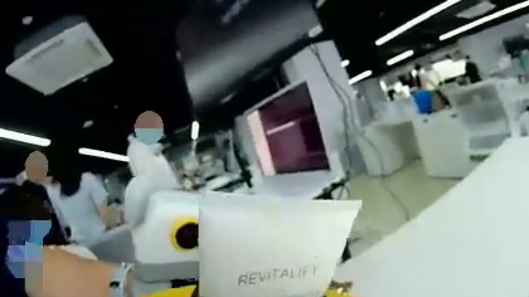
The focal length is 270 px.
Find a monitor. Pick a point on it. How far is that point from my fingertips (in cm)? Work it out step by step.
Where the fingertips would meet: at (283, 278), depth ≈ 12.8 cm
Monitor: at (284, 125), depth ≈ 71.3 cm
Ahead = object depth - fingertip depth = 71.3 - 12.8 = 58.5 cm
Right of the fingertips ≈ 4.9 cm
Down from the fingertips ≈ -17.6 cm
Distance = √(ahead² + right² + down²) = √(58.5² + 4.9² + (-17.6)²) = 61.3 cm
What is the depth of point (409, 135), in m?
3.146
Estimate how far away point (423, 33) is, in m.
3.543
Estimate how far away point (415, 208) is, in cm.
214.0
